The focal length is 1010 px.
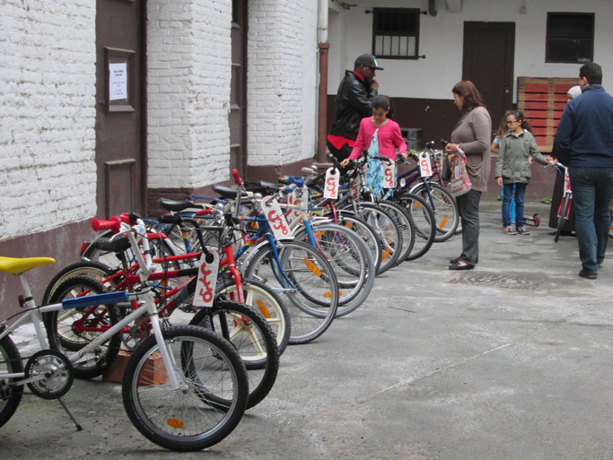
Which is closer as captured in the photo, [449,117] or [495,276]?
[495,276]

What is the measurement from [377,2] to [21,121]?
11.5m

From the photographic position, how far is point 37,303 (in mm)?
6934

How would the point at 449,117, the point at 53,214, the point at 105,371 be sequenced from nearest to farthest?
the point at 105,371 < the point at 53,214 < the point at 449,117

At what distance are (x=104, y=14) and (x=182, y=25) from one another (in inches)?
38.8

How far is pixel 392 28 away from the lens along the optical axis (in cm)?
1747

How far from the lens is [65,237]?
743 centimetres

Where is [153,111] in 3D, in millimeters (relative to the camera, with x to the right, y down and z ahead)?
(-1490, -1152, 9808)

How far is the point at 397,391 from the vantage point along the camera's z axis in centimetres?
559

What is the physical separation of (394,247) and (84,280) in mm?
3962

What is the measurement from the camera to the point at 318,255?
6.54 metres

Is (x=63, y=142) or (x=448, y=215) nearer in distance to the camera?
(x=63, y=142)

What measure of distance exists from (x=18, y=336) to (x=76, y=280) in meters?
0.59

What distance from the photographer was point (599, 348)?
259 inches

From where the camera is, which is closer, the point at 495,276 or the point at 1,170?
the point at 1,170

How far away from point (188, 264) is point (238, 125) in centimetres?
751

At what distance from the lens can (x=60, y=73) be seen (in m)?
7.33

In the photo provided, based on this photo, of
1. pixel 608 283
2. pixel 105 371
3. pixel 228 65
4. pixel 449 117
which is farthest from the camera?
pixel 449 117

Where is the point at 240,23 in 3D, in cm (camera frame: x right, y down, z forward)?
(-83, -263, 1280)

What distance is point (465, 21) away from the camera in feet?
56.5

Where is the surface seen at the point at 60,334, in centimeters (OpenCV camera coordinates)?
(-134, 57, 556)

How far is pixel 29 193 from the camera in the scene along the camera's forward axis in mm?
6913

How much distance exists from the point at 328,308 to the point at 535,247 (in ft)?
16.3
